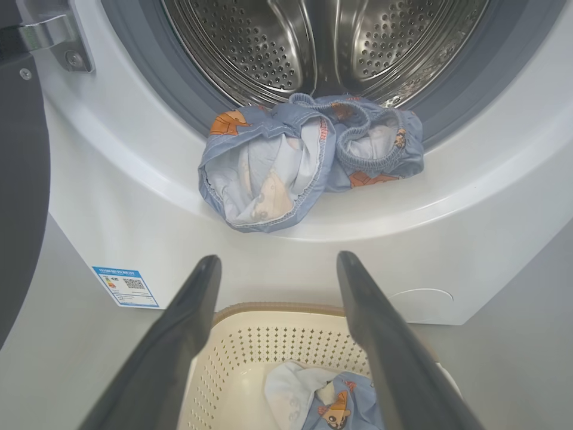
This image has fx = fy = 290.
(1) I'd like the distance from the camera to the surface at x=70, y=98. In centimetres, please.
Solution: 23.9 centimetres
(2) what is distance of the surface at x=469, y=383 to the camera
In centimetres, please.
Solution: 44.0 centimetres
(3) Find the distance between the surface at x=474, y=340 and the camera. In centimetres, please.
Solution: 48.8 centimetres
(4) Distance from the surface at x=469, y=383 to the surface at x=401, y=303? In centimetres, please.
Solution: 15.7 centimetres
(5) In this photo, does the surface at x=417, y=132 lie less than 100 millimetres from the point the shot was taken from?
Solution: no
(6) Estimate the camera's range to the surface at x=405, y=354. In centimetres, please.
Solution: 6.5 centimetres
